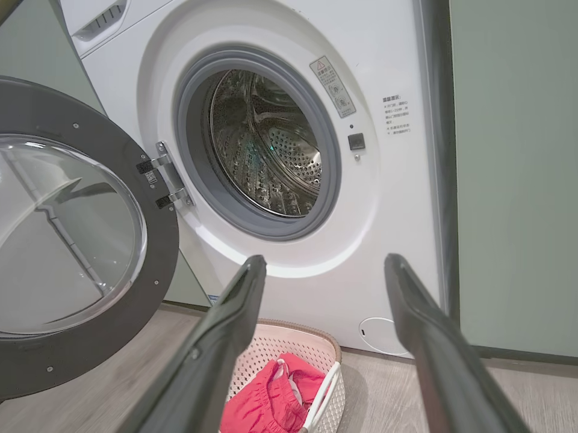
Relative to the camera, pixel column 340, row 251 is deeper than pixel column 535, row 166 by twenty-one centimetres.
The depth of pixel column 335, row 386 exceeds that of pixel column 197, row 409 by forty-one centimetres.
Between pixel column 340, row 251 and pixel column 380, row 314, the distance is sixteen centimetres.
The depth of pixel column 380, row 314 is fifty-six centimetres.
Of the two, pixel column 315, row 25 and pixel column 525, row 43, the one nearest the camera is pixel column 525, row 43.
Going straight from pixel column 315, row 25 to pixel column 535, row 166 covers thirty-two centimetres.
